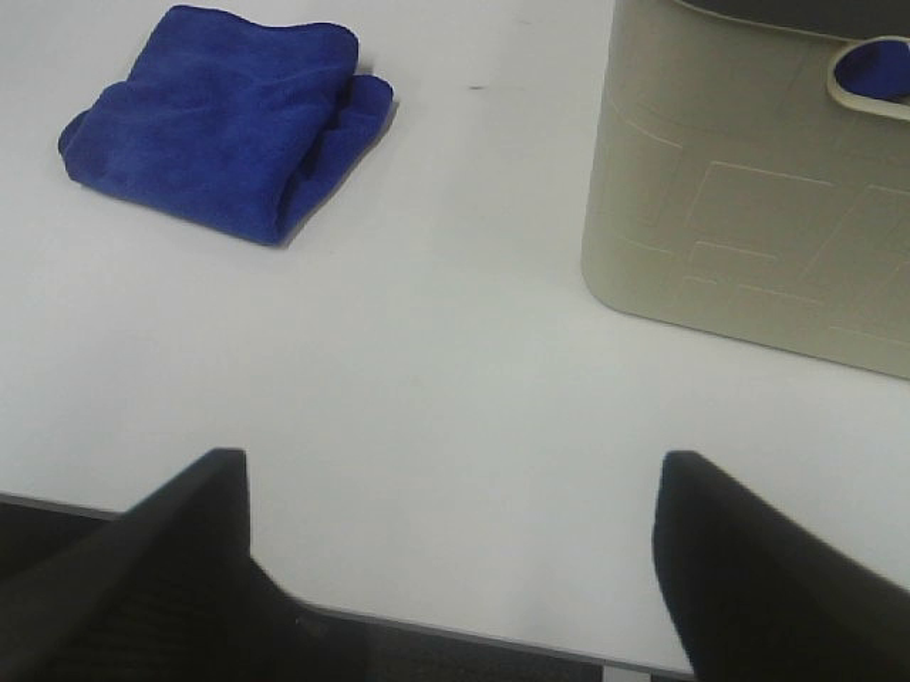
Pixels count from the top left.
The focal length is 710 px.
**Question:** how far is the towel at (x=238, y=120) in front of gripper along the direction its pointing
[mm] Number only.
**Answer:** 362

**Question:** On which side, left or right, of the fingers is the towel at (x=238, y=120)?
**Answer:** left

